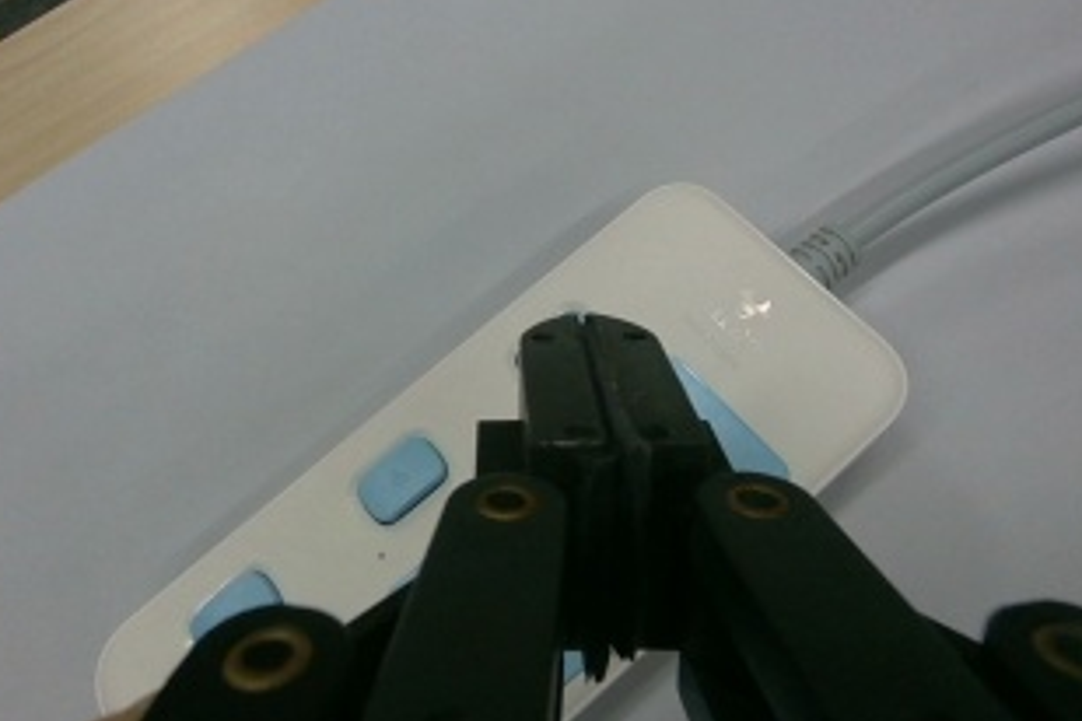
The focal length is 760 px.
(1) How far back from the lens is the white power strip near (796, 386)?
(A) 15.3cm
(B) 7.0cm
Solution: A
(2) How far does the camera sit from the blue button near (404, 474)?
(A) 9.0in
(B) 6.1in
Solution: B
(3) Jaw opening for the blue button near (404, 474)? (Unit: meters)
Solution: 0.012m
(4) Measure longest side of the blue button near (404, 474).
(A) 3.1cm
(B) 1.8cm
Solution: B
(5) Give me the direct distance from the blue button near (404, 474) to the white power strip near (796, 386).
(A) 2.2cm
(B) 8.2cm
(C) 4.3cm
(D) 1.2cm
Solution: B
